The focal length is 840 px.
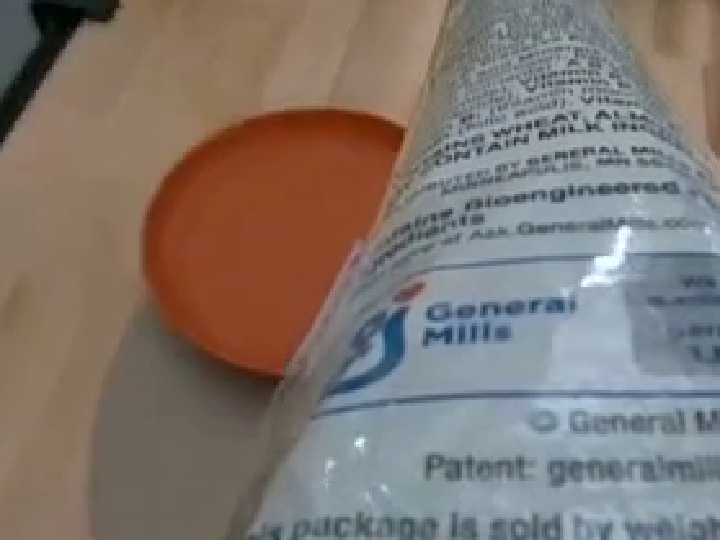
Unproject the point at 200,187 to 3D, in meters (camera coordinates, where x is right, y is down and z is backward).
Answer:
(-0.096, -0.051, -0.537)

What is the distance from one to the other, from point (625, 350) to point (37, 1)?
67.9 centimetres

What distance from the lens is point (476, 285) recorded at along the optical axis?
0.078 meters

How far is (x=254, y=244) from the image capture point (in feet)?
1.705

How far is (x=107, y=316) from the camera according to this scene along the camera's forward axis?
0.509 metres

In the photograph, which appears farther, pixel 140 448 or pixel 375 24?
pixel 375 24

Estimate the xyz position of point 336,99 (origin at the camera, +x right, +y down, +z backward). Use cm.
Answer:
(-1.4, -12.2, -61.0)

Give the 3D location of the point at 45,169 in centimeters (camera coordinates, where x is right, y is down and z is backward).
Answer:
(-20.1, -6.5, -57.7)

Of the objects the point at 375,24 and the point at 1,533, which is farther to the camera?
the point at 375,24

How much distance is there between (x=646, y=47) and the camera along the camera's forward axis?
643 mm

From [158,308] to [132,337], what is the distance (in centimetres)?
3.9

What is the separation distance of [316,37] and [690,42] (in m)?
0.299

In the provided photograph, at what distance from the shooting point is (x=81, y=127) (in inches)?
23.53

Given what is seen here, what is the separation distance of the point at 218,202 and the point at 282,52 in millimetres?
163

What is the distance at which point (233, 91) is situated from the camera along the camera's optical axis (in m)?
0.616

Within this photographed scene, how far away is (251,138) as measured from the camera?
1.818ft

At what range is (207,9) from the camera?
26.33 inches

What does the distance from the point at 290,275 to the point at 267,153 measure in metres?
0.093

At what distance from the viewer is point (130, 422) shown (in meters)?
0.469

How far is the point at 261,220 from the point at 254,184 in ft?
0.092
